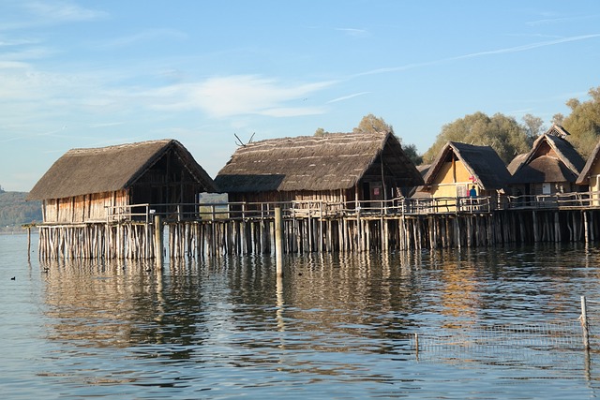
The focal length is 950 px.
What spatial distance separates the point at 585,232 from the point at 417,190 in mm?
12919

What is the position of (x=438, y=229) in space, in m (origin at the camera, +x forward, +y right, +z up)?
(47.06, 6.82, -1.43)

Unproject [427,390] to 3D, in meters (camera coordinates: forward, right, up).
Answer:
(15.41, 2.05, -3.07)

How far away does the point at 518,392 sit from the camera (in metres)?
15.0

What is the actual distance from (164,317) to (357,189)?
77.5ft

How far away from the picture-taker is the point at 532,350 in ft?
59.0

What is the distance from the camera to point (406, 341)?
19.6 m

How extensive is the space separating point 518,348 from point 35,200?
3843 centimetres

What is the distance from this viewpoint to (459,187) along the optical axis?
53344 mm

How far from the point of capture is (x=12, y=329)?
79.0 feet

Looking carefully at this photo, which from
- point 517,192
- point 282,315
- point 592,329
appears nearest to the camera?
point 592,329

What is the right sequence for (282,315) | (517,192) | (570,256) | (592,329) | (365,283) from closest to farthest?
1. (592,329)
2. (282,315)
3. (365,283)
4. (570,256)
5. (517,192)

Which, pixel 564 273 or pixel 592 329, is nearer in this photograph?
pixel 592 329

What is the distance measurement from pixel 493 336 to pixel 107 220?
2838cm

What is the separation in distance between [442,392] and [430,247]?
31.4 metres

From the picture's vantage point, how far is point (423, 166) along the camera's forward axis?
70812mm

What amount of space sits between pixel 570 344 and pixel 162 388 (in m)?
7.81

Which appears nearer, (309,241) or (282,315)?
(282,315)

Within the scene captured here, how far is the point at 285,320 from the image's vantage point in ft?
76.4

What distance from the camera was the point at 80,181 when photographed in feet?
159

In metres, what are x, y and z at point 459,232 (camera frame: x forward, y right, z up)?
(47.25, 7.92, -1.62)

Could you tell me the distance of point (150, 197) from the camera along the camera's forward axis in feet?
156

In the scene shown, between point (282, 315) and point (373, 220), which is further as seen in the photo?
point (373, 220)
